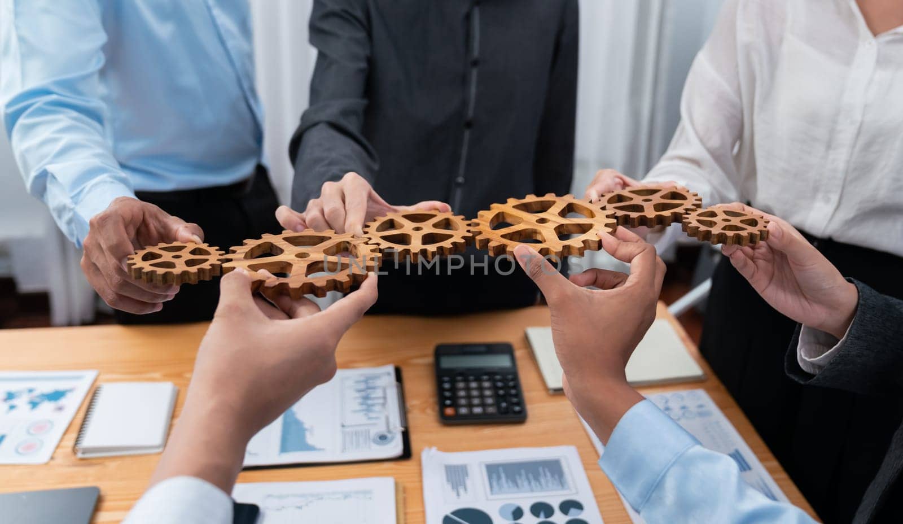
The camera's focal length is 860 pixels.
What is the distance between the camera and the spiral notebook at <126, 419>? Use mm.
approx. 959 mm

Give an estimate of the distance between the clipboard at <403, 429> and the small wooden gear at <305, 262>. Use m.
approx. 0.27 m

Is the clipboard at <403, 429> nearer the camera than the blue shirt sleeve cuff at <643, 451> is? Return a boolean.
false

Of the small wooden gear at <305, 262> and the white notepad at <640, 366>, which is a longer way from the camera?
the white notepad

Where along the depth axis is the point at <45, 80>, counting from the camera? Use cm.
approx. 102 cm

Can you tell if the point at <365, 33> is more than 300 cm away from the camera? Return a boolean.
false

